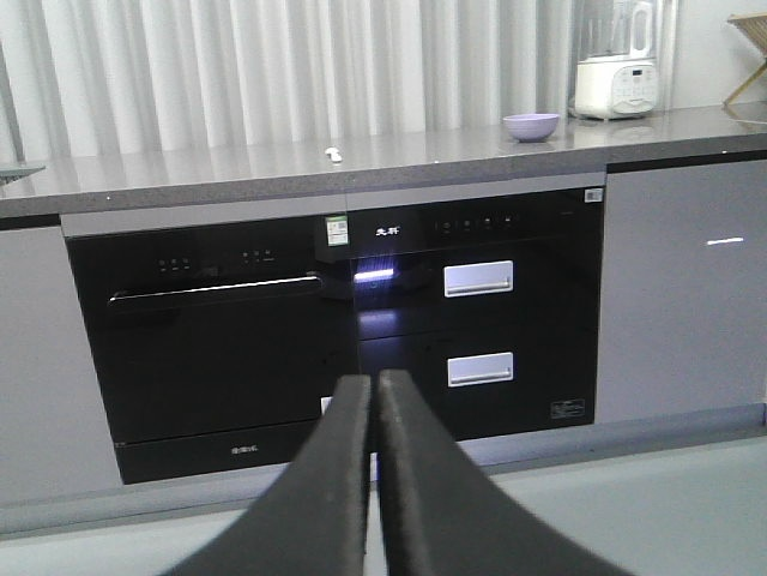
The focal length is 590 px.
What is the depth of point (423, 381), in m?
1.423
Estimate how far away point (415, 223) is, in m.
1.297
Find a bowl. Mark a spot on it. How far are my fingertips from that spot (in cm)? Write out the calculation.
Where the fingertips would meet: pixel (371, 410), depth ≈ 12.0 cm
Bowl: pixel (525, 126), depth ≈ 139.2 cm
Ahead = object depth − fingertip depth = 139.2 − 12.0 = 127.2 cm
Right of the fingertips ≈ 36.2 cm
Down from the fingertips ≈ -34.5 cm
Total distance = √(ahead² + right² + down²) = √(127.2² + 36.2² + (-34.5)²) = 136.7 cm
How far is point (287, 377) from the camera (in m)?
1.371
